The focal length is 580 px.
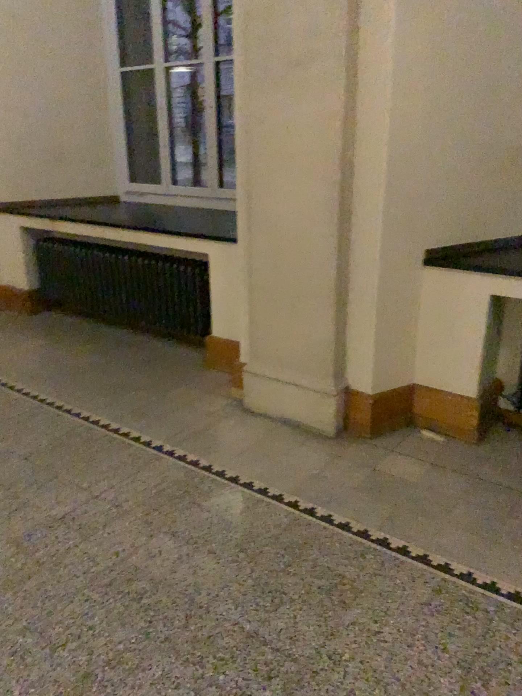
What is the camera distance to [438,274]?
2838 millimetres

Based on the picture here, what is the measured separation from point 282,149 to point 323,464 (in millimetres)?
1517

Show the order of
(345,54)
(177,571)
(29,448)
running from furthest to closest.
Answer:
(29,448), (345,54), (177,571)

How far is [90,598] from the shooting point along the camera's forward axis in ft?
6.47

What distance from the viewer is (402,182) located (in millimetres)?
2691

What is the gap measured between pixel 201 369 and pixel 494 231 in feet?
6.51

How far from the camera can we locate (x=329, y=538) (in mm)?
2258

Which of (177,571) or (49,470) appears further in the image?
(49,470)

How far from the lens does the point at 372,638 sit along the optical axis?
5.92 feet

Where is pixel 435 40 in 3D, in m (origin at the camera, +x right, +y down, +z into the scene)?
(0.77, -1.31, 2.54)

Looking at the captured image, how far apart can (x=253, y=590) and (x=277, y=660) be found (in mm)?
296

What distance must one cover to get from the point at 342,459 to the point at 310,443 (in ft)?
0.72

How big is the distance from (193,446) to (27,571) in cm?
103

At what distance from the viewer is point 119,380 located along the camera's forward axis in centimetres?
370

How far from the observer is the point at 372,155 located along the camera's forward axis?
103 inches

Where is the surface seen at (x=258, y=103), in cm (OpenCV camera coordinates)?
(-1, -116, 284)

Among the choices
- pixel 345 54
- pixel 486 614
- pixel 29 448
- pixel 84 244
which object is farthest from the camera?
pixel 84 244

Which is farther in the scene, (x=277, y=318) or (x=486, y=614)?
(x=277, y=318)

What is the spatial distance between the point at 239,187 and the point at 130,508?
171cm

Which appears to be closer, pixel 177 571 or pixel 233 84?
pixel 177 571

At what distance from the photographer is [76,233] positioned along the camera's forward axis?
4531 millimetres

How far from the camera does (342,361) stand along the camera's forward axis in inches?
117

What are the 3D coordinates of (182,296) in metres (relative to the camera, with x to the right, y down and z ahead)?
(-0.55, -0.31, 4.08)
